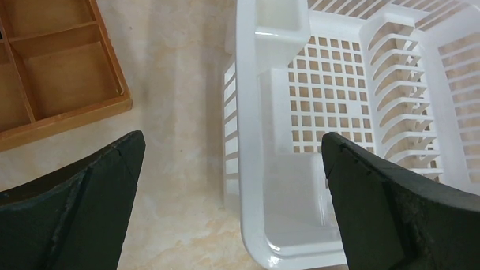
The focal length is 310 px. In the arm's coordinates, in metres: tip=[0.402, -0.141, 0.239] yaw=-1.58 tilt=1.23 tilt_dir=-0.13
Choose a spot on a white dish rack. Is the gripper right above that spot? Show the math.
White dish rack: pixel (354, 40)
Going straight down, the gripper lands at: (173, 178)
Gap right in the picture ≈ 0.258 m
Gap up in the picture ≈ 0.210 m
Picture right, in the arm's axes = (cos(yaw), sin(yaw)) = (cos(-1.58), sin(-1.58)) = (-0.009, -1.000)
Picture up, in the arm's axes = (-sin(yaw), cos(yaw)) = (1.000, -0.009)
Move = gap right · picture right + gap up · picture up = 0.258 · (-0.009, -1.000) + 0.210 · (1.000, -0.009) = (0.208, -0.260) m
Target = tip + move = (0.402, -0.141) + (0.208, -0.260) = (0.610, -0.401) m
Length of the move = √(0.208² + (-0.260)²) = 0.333 m
Lined up (within 0.02 m)? 0.333 ≥ 0.02, so no
